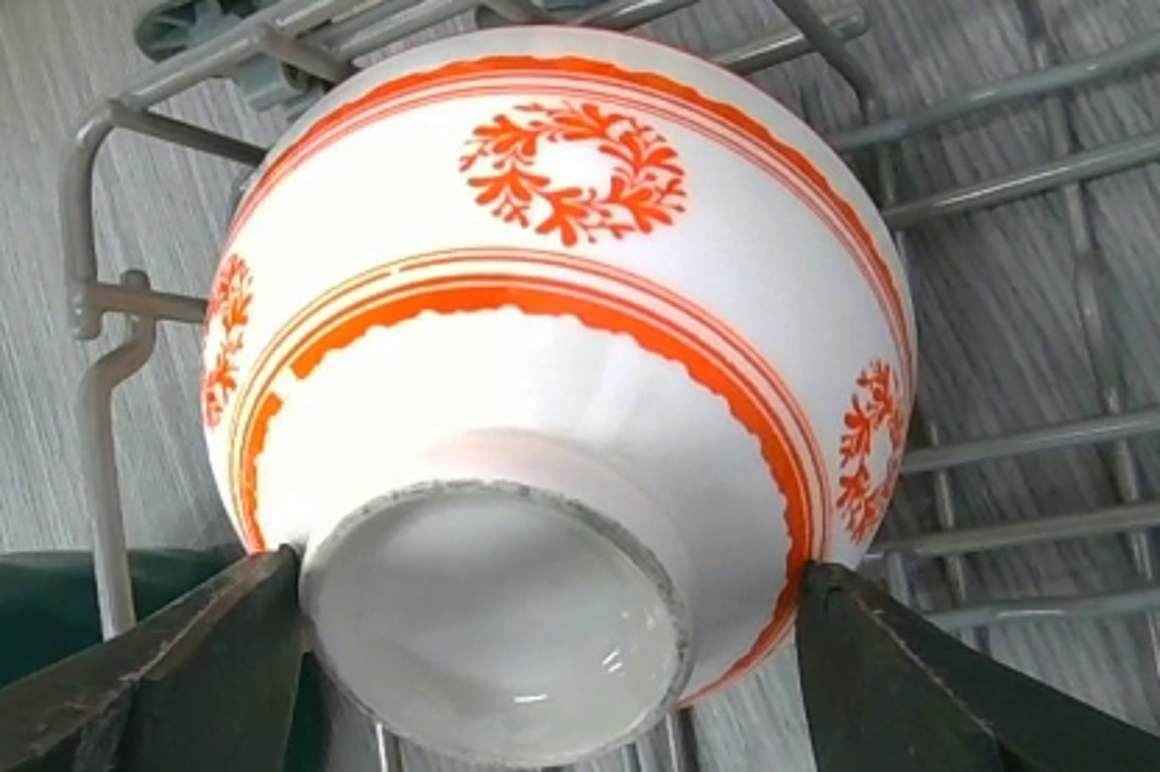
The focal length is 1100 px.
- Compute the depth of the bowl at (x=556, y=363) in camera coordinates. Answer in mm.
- Estimated at 126 millimeters.
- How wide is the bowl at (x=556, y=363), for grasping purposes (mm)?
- I'd put it at 90 millimeters.
